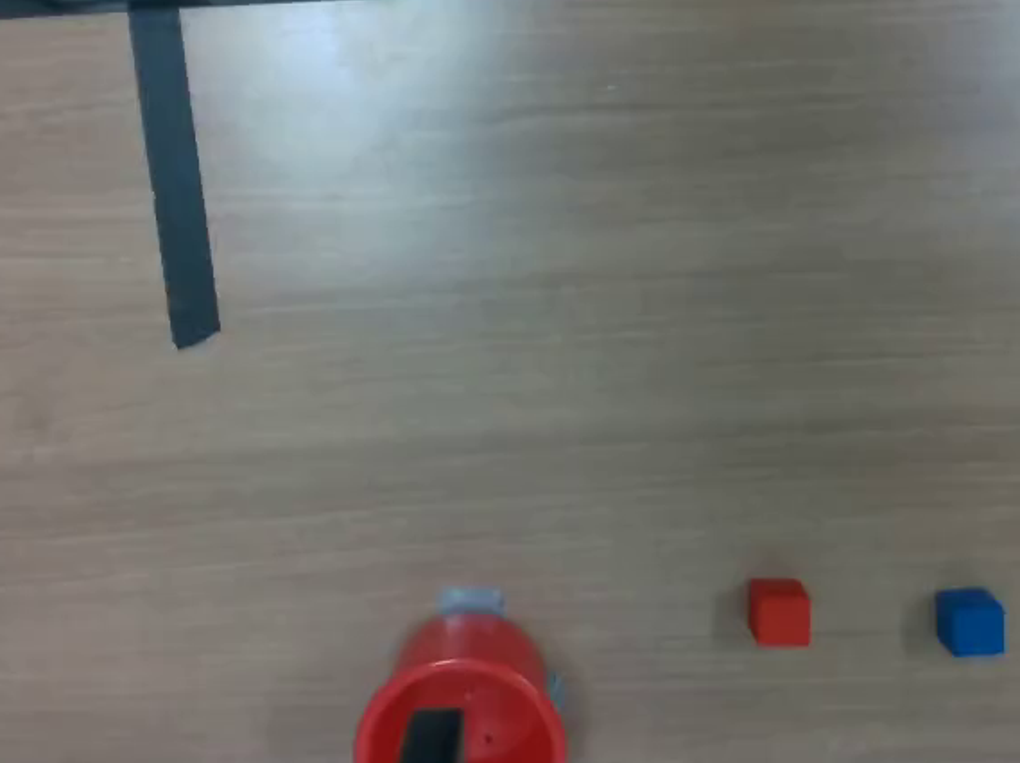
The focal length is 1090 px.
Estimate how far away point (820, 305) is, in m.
0.538
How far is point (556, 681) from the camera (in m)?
0.569
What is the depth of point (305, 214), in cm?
52.3
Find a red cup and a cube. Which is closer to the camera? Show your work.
Red cup: at (468, 661), depth ≈ 49.0 cm
Cube: at (970, 617), depth ≈ 54.0 cm
Comparison: 49.0 < 54.0
Answer: red cup
